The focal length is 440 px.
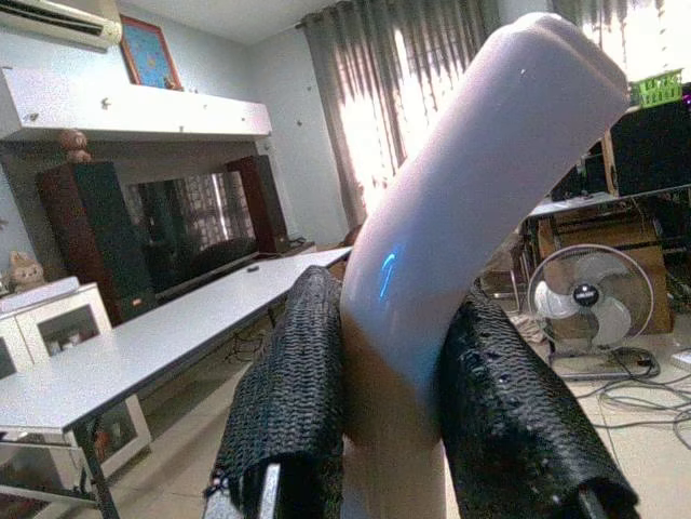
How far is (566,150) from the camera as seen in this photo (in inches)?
2.83

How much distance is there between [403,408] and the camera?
0.075 metres

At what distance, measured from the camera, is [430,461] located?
8.0 centimetres

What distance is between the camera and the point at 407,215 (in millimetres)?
72

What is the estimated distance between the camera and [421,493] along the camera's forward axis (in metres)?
0.083

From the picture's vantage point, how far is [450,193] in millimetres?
69

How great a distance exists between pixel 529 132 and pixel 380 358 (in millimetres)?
43

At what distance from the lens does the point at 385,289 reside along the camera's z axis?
72 mm

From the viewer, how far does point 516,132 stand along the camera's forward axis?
0.066 metres

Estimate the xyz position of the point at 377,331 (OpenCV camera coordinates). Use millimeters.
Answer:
(6, 13, 75)

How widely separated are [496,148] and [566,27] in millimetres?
26

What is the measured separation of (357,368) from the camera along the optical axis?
3.06 inches

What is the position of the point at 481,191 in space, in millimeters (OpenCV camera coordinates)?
(22, -10, 69)

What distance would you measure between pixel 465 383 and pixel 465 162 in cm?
3.3

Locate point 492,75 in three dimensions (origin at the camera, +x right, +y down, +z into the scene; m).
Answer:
(0.023, -0.028, 0.067)

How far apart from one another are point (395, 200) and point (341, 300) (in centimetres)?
2.2
